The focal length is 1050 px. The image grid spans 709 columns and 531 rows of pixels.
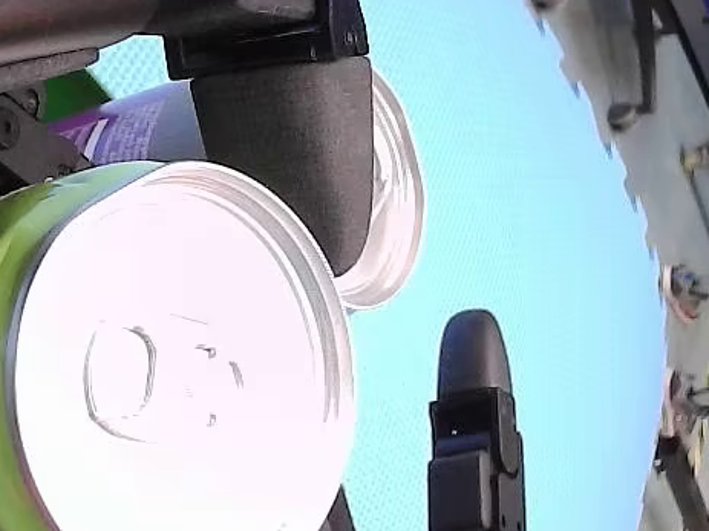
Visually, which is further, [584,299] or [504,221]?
[584,299]

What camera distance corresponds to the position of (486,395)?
0.830ft

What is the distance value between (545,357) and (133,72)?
332 millimetres

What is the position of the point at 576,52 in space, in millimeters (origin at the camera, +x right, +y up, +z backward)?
(449, 427, -1960)

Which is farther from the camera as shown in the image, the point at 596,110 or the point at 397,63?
the point at 596,110

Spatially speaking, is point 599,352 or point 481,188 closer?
point 481,188

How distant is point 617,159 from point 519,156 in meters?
0.16

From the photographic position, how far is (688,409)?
2.20m

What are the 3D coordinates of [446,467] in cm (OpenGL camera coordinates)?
(2.3, -5.0, -25.2)

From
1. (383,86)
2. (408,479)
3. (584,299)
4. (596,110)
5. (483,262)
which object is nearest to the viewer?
(383,86)

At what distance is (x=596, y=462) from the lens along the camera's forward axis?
652 millimetres

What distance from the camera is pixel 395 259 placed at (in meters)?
0.22

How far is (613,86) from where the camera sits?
2093 millimetres

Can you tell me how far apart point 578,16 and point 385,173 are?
1.90 m

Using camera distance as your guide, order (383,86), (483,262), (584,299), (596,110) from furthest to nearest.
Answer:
(596,110) → (584,299) → (483,262) → (383,86)

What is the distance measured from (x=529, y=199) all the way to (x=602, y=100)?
1.52 m

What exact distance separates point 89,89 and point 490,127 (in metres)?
0.32

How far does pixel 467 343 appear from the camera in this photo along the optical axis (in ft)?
0.86

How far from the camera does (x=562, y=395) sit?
61.4 cm

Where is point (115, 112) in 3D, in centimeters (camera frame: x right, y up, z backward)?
(-5.3, 3.5, -22.4)

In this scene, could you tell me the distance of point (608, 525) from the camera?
26.17 inches

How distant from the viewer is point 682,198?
236.8 centimetres

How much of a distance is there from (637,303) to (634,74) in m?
1.61
